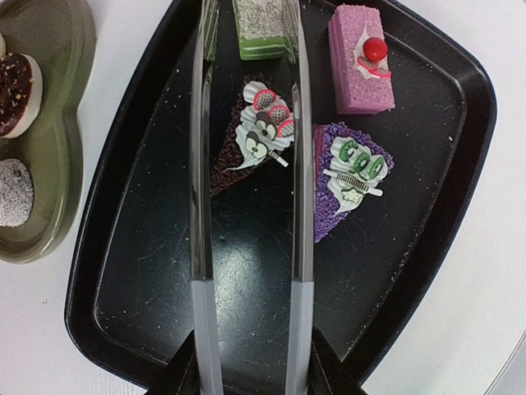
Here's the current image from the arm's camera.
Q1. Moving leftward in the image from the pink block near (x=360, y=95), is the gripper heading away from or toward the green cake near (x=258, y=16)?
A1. Toward.

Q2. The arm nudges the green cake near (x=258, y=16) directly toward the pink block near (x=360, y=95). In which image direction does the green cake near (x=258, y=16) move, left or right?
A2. Right.

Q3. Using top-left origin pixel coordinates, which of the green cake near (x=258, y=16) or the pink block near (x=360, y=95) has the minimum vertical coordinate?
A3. The green cake.

